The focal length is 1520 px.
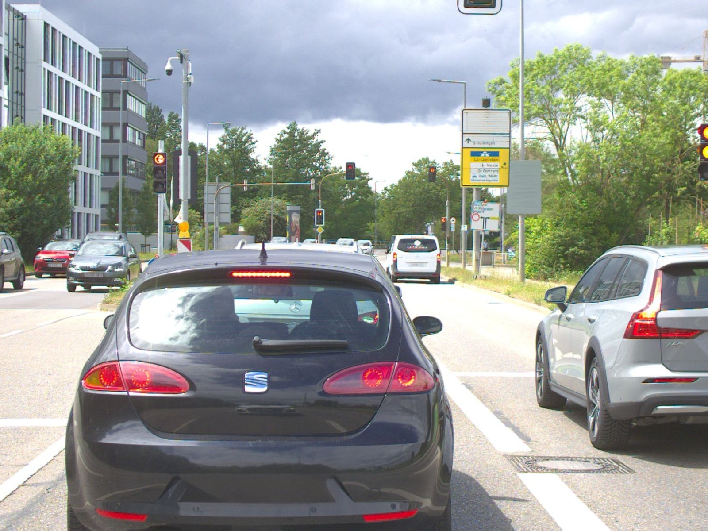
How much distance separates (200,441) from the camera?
20.6ft

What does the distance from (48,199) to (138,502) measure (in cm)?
5639

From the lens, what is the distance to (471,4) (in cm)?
2173

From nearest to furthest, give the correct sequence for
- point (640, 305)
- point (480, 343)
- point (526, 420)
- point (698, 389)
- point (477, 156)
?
1. point (698, 389)
2. point (640, 305)
3. point (526, 420)
4. point (480, 343)
5. point (477, 156)

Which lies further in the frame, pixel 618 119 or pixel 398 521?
pixel 618 119

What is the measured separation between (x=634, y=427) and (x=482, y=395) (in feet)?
15.2

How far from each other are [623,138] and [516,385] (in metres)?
65.4

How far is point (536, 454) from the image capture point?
10.8 metres

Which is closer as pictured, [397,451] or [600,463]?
[397,451]

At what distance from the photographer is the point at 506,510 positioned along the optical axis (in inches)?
340

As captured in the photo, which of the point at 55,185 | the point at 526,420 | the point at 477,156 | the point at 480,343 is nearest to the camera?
the point at 526,420

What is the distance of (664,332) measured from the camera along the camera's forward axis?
10164 mm

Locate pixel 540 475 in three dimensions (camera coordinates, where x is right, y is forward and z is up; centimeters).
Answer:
(122, 993, -136)

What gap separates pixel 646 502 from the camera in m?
8.96

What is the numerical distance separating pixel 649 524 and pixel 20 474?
406 cm

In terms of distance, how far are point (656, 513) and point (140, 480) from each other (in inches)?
135

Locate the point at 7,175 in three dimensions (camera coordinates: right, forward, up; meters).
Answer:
(-13.66, 59.60, 3.55)

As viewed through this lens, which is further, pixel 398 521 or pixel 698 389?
pixel 698 389

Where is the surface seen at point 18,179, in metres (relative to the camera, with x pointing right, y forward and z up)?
(-13.63, 61.41, 3.45)

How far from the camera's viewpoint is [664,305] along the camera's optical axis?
1030cm

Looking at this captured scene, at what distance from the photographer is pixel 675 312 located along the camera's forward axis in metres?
10.2

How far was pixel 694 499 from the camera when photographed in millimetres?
9038

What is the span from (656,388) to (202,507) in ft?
16.0
